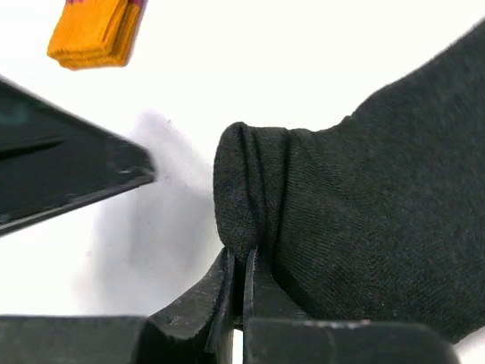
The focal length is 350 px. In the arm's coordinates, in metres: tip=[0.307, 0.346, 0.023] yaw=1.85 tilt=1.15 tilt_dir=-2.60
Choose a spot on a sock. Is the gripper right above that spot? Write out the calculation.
Sock: at (393, 214)
Where the gripper would land: (256, 258)
Error right in the picture ~ 0.060 m
Error up in the picture ~ 0.014 m
Picture right, in the arm's axes = (cos(yaw), sin(yaw)) = (cos(1.85), sin(1.85)) = (-0.276, 0.961)
Picture up, in the arm's axes = (-sin(yaw), cos(yaw)) = (-0.961, -0.276)
Move = error right * picture right + error up * picture up = 0.060 * (-0.276, 0.961) + 0.014 * (-0.961, -0.276) = (-0.030, 0.054) m
Goal = tip + move = (0.307, 0.346) + (-0.030, 0.054) = (0.277, 0.400) m
Length of the move = sqrt((-0.030)**2 + 0.054**2) = 0.062 m
Lined up (within 0.02 m)? 0.062 >= 0.02, so no
